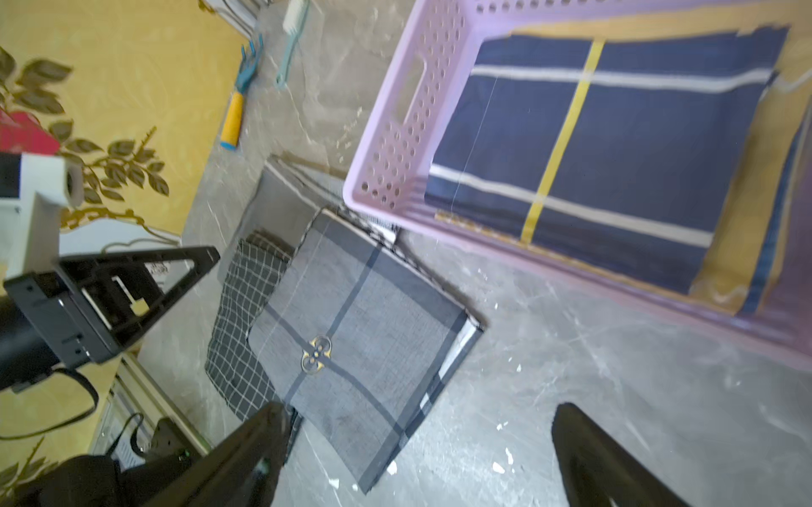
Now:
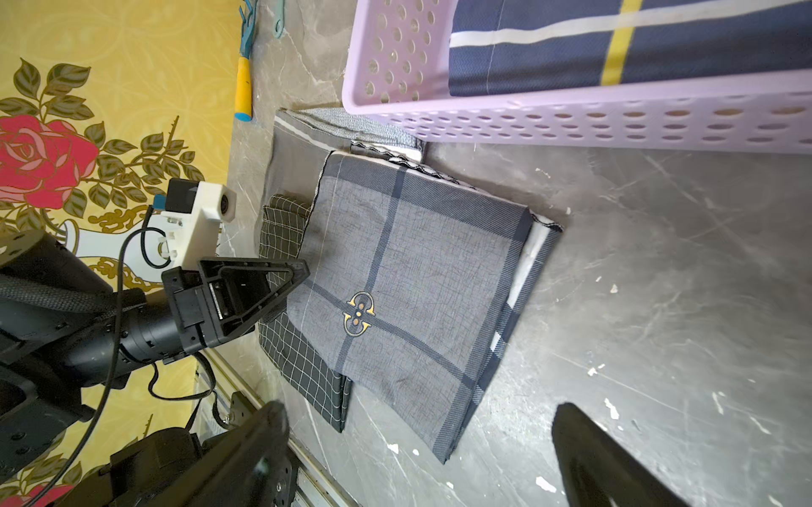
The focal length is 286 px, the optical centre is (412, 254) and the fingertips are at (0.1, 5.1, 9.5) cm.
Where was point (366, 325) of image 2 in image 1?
[320, 366]
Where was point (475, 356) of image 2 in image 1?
[407, 409]
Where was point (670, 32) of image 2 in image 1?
[561, 216]
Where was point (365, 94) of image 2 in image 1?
[360, 191]
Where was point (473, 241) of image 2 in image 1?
[422, 321]
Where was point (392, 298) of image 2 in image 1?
[348, 347]
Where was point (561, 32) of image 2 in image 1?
[502, 191]
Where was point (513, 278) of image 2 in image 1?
[445, 357]
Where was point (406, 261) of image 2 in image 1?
[366, 319]
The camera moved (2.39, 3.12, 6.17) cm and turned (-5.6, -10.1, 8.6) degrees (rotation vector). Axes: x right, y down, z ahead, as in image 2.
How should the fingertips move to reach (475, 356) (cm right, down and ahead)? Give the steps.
Same point in image 1: (407, 409)
Lens distortion: small, but non-square pixels can throw off triangulation
Depth ~ 21.8 cm
Right of the camera ~ 4.8 cm
Down from the camera ~ 7.2 cm
Offset = (right, down, depth) - fingertips = (4.8, 7.2, 21.8) - (0.1, 5.1, 9.5) = (4.7, 2.1, 12.3) cm
Between the fingers? no
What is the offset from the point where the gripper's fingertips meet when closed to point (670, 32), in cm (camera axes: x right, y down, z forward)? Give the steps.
Same point in image 1: (561, 216)
Lens distortion: small
Without the rotation = (561, 216) rotated by (5.6, 10.1, -8.6) degrees = (626, 151)
Shift in y = 151 - 32 = 119 px
Pixels from centre = 151 - 254 = -103 px
Depth = (focal length * move down - pixels from centre * move ahead) / shift = (286 * 3.12 - (-103) * 6.17) / 119 = (892.32 - (-635.51)) / 119 = 1527.83 / 119 = 12.8 cm
Right of the camera ~ 11.6 cm
Down from the camera ~ -9.3 cm
Offset = (right, down, depth) - fingertips = (11.6, -9.3, 12.8) - (0.1, 5.1, 9.5) = (11.5, -14.4, 3.3) cm
Between the fingers? no
